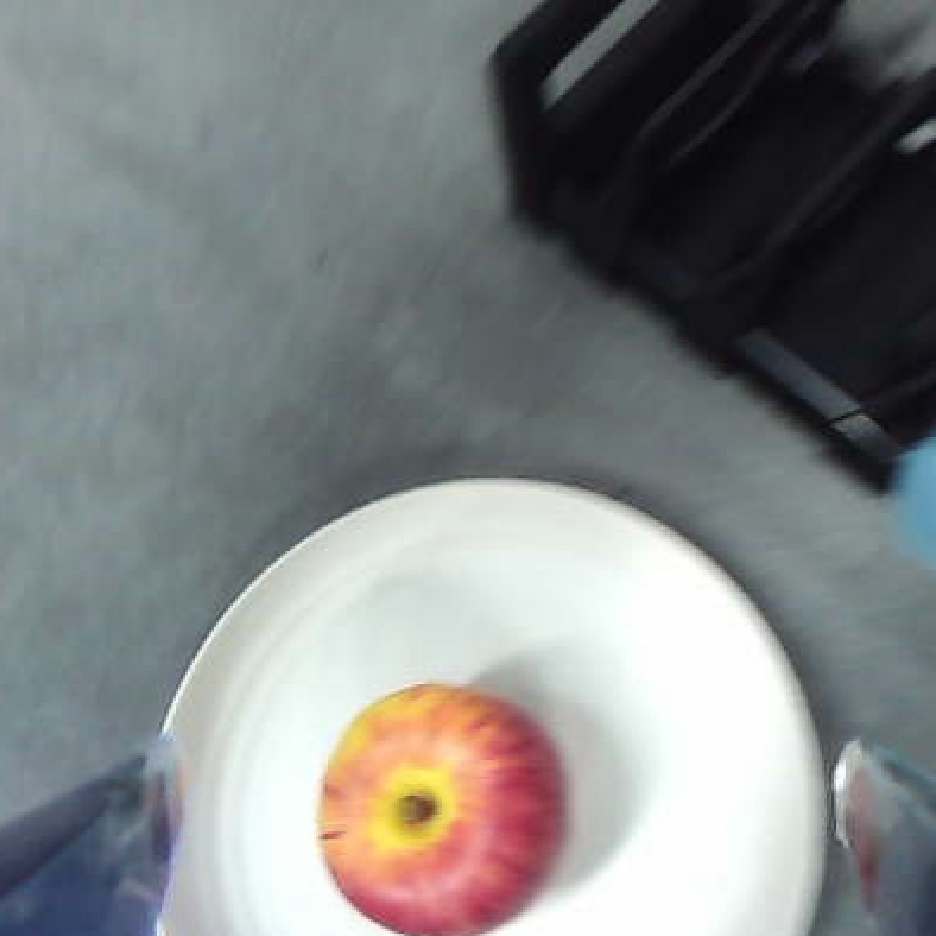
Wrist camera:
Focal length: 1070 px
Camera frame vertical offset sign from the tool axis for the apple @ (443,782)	down
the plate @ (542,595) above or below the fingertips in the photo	above
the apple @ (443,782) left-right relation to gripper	left
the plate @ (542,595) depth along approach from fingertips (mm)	209
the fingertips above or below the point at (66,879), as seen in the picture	above
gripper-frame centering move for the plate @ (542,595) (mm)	right by 9; down by 63
